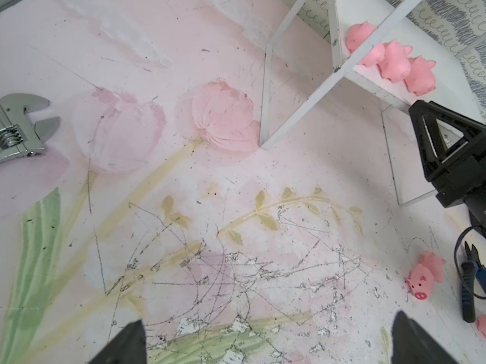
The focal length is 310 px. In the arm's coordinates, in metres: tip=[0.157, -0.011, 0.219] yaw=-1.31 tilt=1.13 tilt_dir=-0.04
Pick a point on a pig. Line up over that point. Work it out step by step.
Pig: at (393, 66)
Spot straight below the gripper: (129, 361)
Offset right in the image: about 0.167 m
Offset up in the image: about 0.247 m
Image right, in the arm's axes = (cos(yaw), sin(yaw)) = (cos(-1.31), sin(-1.31)) = (0.258, -0.966)
Image up, in the arm's axes = (-sin(yaw), cos(yaw)) = (0.966, 0.258)
Move = offset right * image right + offset up * image up = 0.167 * (0.258, -0.966) + 0.247 * (0.966, 0.258) = (0.282, -0.098) m
Target = tip + move = (0.157, -0.011) + (0.282, -0.098) = (0.439, -0.109) m
Distance to move = sqrt(0.282^2 + (-0.098)^2) = 0.299 m
Lined up to begin with (within 0.02 m)? 0.299 >= 0.02, so no
